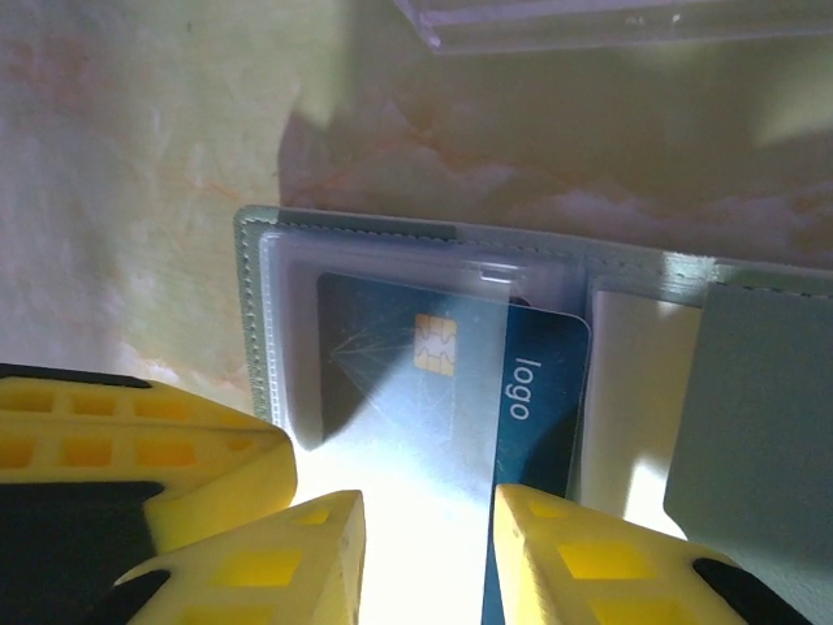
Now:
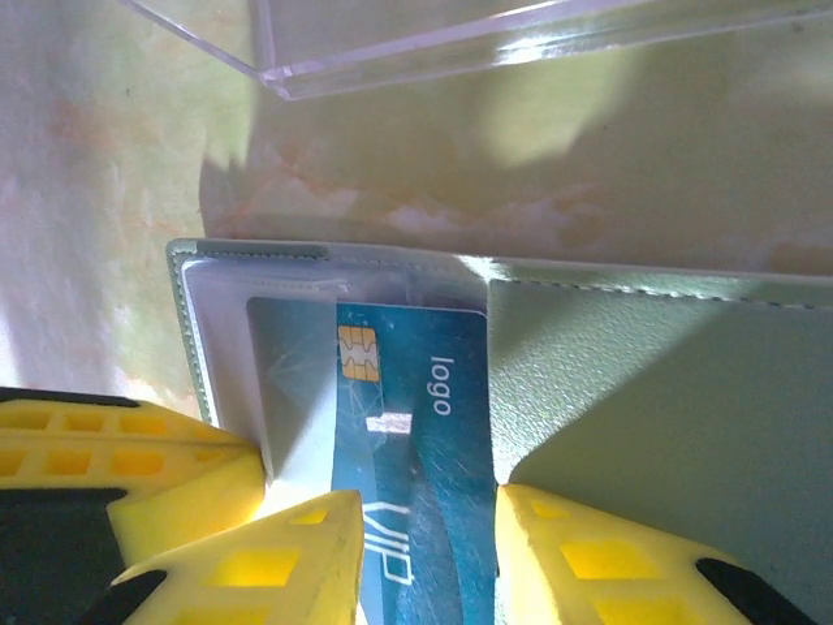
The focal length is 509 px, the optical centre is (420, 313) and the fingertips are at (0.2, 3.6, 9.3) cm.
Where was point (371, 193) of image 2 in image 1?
[532, 171]
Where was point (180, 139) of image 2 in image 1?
[259, 89]
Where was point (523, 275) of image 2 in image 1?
[760, 281]
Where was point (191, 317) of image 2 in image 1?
[264, 297]
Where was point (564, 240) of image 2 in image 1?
[797, 244]
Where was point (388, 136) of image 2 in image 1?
[570, 106]
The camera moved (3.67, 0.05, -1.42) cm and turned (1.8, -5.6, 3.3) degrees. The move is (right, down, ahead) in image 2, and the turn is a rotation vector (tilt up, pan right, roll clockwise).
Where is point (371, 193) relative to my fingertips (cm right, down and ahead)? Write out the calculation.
Same point in image 1: (532, 171)
Lens distortion: small
With the camera's turn undone = (532, 171) rotated by (-1.8, 5.6, -3.3) degrees = (576, 177)
Shift in x = 576 − 371 = 205 px
Pixels from centre = 576 − 420 = 156 px
Depth = (focal length × move right − pixels from centre × move ahead) / shift = (509 × 3.67 − 156 × (-1.42)) / 205 = (1868.03 − (-221.52)) / 205 = 2089.55 / 205 = 10.2 cm
Right of the camera = (x − centre x) × depth / focal length = (371 − 420) × 10.2 / 509 = -1.0 cm
Down from the camera = (y − centre y) × depth / focal length = (193 − 313) × 10.2 / 509 = -2.4 cm
Offset = (right, down, depth) − fingertips = (-1.0, -2.4, 10.2) − (0.2, 3.6, 9.3) = (-1.2, -6.0, 0.9) cm
Between the fingers? no
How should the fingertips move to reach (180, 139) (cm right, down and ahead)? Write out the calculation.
Same point in image 1: (259, 89)
Lens distortion: small
With the camera's turn undone = (259, 89) rotated by (-1.8, 5.6, -3.3) degrees = (302, 121)
Shift in x = 302 − 180 = 122 px
Pixels from centre = 302 − 420 = -118 px
Depth = (focal length × move right − pixels from centre × move ahead) / shift = (509 × 3.67 − (-118) × (-1.42)) / 122 = (1868.03 − 167.56) / 122 = 1700.47 / 122 = 13.9 cm
Right of the camera = (x − centre x) × depth / focal length = (180 − 420) × 13.9 / 509 = -6.6 cm
Down from the camera = (y − centre y) × depth / focal length = (139 − 313) × 13.9 / 509 = -4.8 cm
Offset = (right, down, depth) − fingertips = (-6.6, -4.8, 13.9) − (0.2, 3.6, 9.3) = (-6.8, -8.4, 4.6) cm
Between the fingers? no
